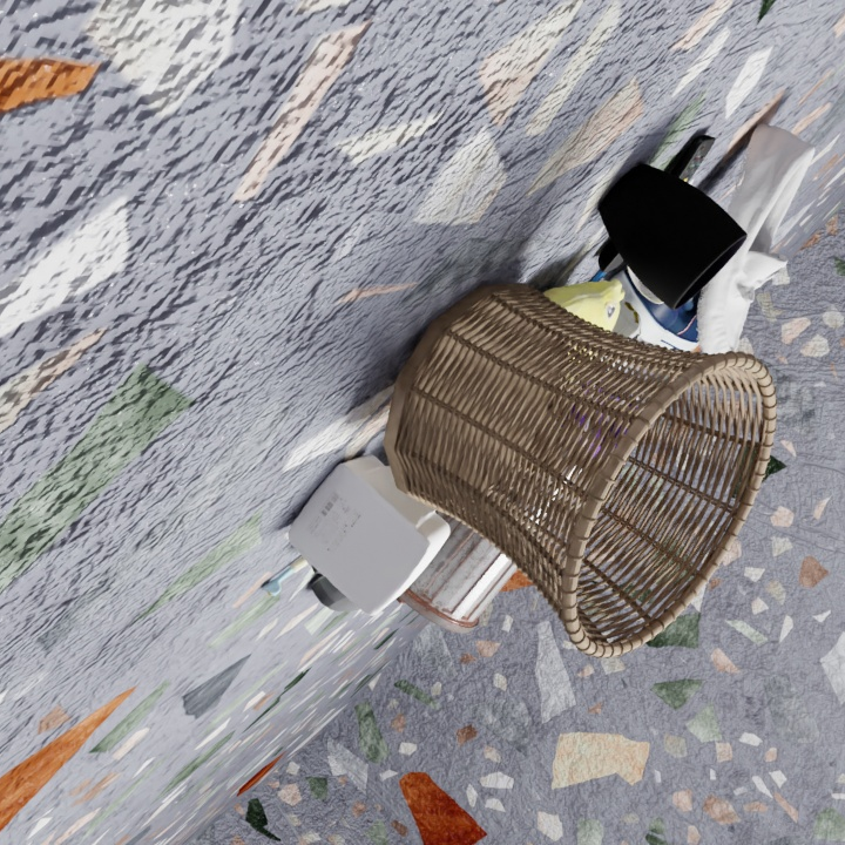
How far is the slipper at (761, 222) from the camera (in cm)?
113.2
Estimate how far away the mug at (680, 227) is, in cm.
87.3
